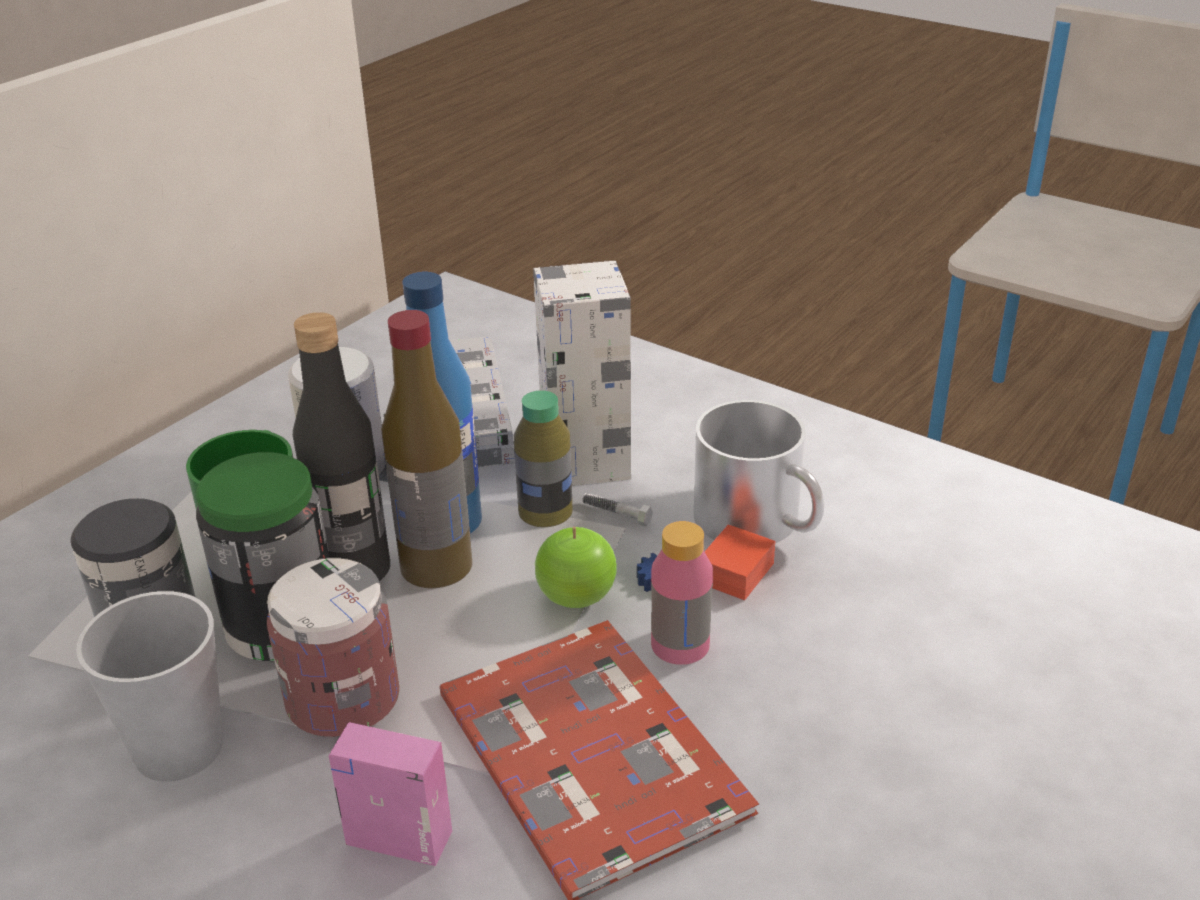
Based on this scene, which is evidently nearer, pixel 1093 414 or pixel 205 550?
pixel 205 550

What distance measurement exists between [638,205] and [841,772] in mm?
3097

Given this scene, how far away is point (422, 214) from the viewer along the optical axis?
381.3 cm

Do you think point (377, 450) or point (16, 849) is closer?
point (16, 849)

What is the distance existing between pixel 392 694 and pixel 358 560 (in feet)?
0.472

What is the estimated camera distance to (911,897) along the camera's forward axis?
31.72 inches

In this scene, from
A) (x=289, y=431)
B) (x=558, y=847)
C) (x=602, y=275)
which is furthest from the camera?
(x=289, y=431)

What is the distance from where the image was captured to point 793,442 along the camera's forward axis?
110.3cm

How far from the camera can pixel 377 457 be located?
1.165 metres

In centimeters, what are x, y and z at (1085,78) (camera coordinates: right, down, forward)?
(95.9, -73.4, 256.3)

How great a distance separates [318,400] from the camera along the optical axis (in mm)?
963

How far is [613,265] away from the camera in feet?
3.661

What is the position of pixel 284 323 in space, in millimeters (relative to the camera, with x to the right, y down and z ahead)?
(-364, -146, 1498)

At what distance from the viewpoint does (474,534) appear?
1.109 metres

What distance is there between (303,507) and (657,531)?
319 mm

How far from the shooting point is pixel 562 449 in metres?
1.078

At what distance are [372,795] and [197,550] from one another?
0.375 meters
